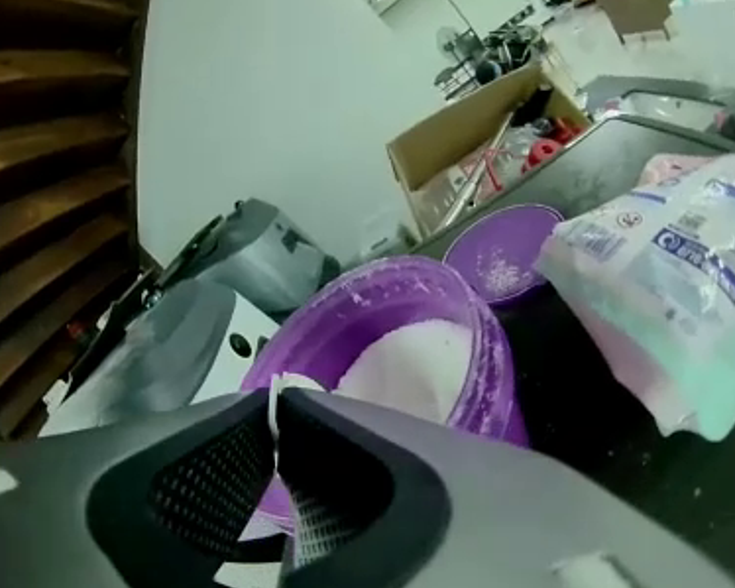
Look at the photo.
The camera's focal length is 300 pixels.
Seen from the camera, the spot at (126, 111) lies at a depth of 93.3 cm.
Seen from the camera, the spot at (394, 272) lies at a depth of 20.8 cm.
Seen from the camera, the round purple lid @ (519, 250) lies at a depth of 35.0 cm.
Seen from the camera, the spot at (337, 378) lies at a depth of 25.5 cm.
Seen from the camera, the spot at (301, 93) lies at a depth of 105.7 cm.
Seen from the camera, the spot at (348, 388) lies at a depth of 24.8 cm.
The spot at (386, 217) is at a depth of 115.9 cm.
The depth at the spot at (63, 181) is 78.2 cm.
